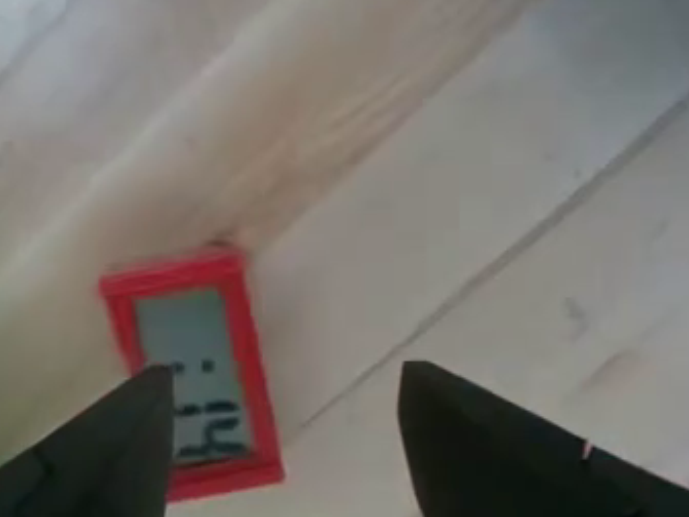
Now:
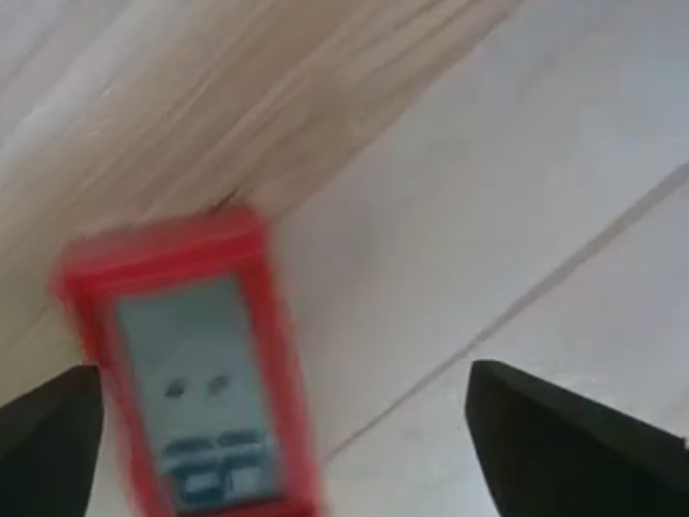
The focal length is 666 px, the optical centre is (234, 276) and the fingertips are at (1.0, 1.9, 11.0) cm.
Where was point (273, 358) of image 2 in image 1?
[246, 349]
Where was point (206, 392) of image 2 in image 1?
[197, 372]
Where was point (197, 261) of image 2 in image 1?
[192, 277]
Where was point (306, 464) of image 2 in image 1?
[267, 429]
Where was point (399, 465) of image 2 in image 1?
[346, 438]
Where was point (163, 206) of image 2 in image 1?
[173, 241]
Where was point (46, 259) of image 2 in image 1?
[92, 276]
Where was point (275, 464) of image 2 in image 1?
[244, 428]
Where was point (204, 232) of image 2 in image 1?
[198, 257]
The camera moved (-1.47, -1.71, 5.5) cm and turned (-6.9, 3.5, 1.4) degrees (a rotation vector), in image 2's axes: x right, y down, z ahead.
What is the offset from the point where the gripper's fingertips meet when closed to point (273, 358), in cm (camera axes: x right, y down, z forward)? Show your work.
Same point in image 1: (246, 349)
Lens distortion: small
Without the rotation = (246, 349) rotated by (6.9, -3.5, -1.4) degrees = (206, 269)
Disparity in y = 269 - 358 = -89 px
Pixels from centre = 269 - 276 = -7 px
Depth = (focal length * move down - pixels from centre * move ahead) / disparity = (666 * (-1.71) - (-7) * 5.5) / (-89) = (-1138.86 - (-38.5)) / (-89) = -1100.36 / (-89) = 12.4 cm
Right of the camera = (x - centre x) * depth / focal length = (273 - 234) * 12.4 / 666 = 0.7 cm
Down from the camera = (y - centre y) * depth / focal length = (358 - 276) * 12.4 / 666 = 1.5 cm
Offset = (right, down, depth) - fingertips = (0.7, 1.5, 12.4) - (1.0, 1.9, 11.0) = (-0.3, -0.4, 1.4) cm
Between the fingers? maybe
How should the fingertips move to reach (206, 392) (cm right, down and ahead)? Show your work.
Same point in image 1: (197, 372)
Lens distortion: small
Without the rotation = (197, 372) rotated by (6.9, -3.5, -1.4) degrees = (158, 293)
Disparity in y = 293 - 392 = -99 px
Pixels from centre = 293 - 276 = 17 px
Depth = (focal length * move down - pixels from centre * move ahead) / disparity = (666 * (-1.71) - 17 * 5.5) / (-99) = (-1138.86 - 93.5) / (-99) = -1232.36 / (-99) = 12.4 cm
Right of the camera = (x - centre x) * depth / focal length = (206 - 234) * 12.4 / 666 = -0.5 cm
Down from the camera = (y - centre y) * depth / focal length = (392 - 276) * 12.4 / 666 = 2.2 cm
Offset = (right, down, depth) - fingertips = (-0.5, 2.2, 12.4) - (1.0, 1.9, 11.0) = (-1.5, 0.3, 1.4) cm
Between the fingers? maybe
